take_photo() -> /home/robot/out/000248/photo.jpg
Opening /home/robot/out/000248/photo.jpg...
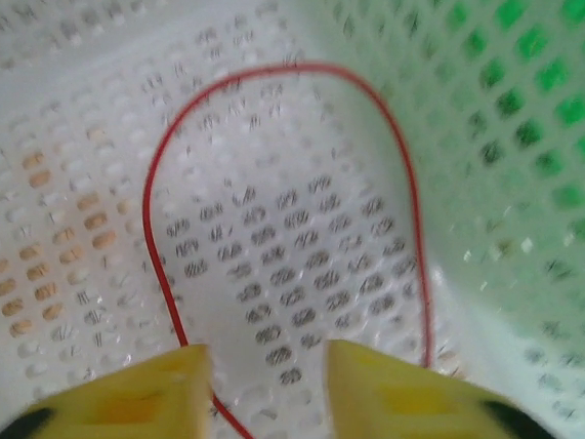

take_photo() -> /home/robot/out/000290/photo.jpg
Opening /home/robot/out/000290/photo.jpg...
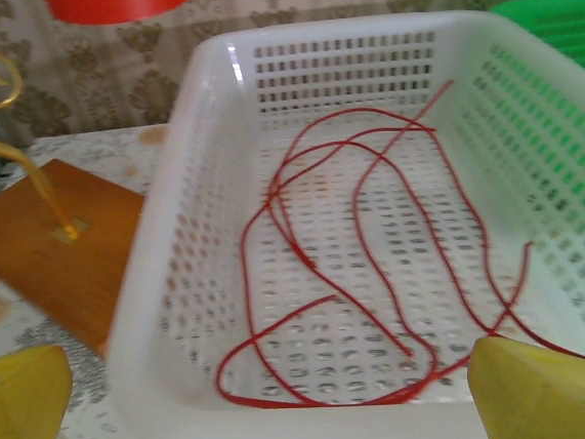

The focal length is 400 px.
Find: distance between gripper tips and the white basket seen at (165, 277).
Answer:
around 8.9 centimetres
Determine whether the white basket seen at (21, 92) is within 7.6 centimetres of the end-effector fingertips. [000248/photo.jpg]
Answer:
nope
